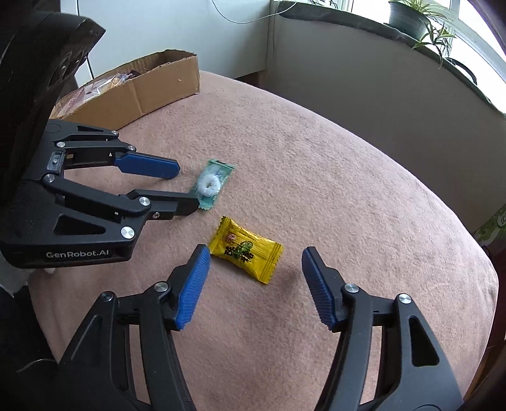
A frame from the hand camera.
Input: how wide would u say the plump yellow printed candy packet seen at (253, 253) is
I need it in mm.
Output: 24 millimetres
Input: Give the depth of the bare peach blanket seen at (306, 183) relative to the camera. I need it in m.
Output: 0.166 metres
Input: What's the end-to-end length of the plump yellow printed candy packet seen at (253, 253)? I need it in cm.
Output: 4.6 centimetres
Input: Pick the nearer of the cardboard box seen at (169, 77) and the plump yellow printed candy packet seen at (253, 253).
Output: the plump yellow printed candy packet
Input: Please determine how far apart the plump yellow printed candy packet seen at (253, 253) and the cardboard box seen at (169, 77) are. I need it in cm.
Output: 24.5 centimetres
